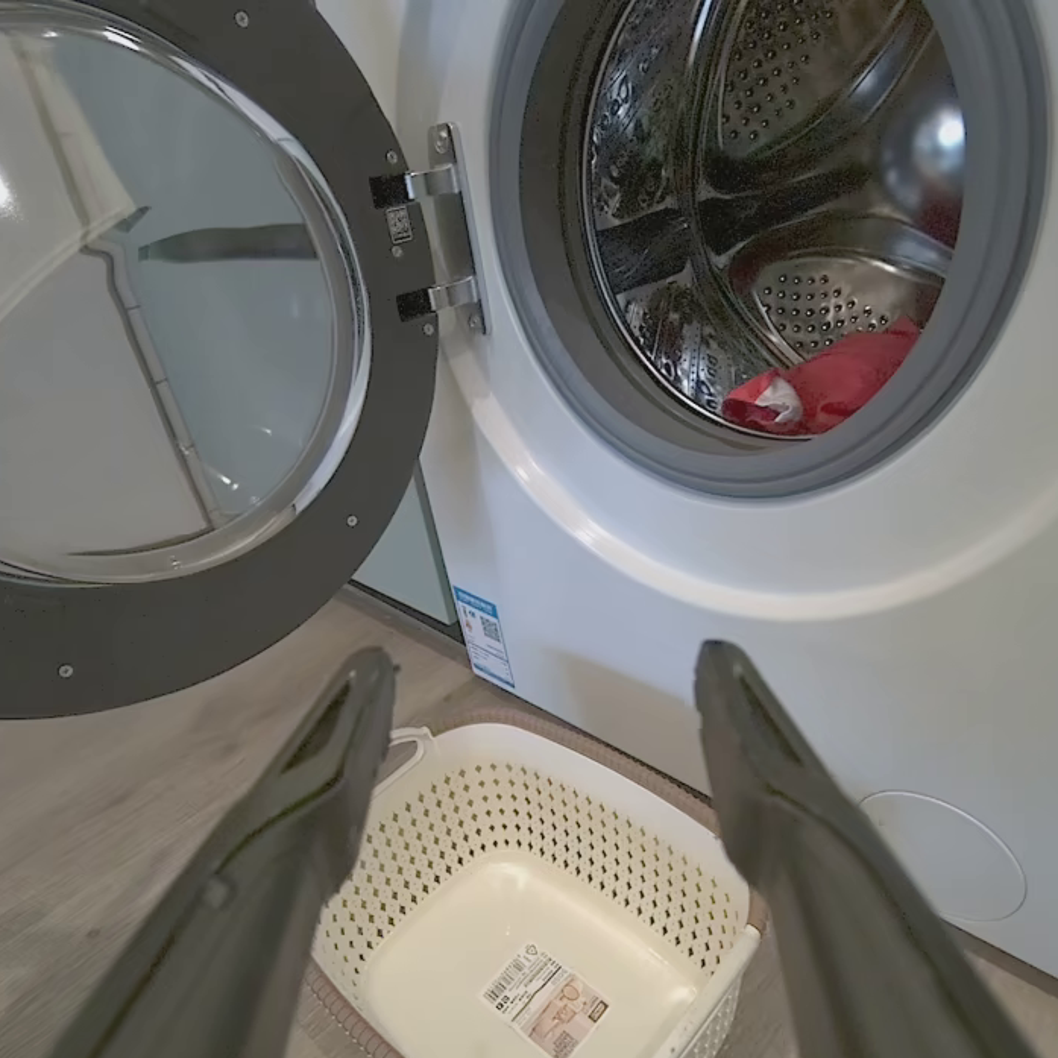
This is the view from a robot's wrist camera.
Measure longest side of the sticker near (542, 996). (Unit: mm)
Around 74mm long.
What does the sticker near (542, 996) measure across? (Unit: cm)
My estimate is 5.1cm.
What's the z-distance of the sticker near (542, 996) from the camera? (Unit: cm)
That's 52.6cm.
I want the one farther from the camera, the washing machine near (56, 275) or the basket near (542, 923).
The basket is more distant.
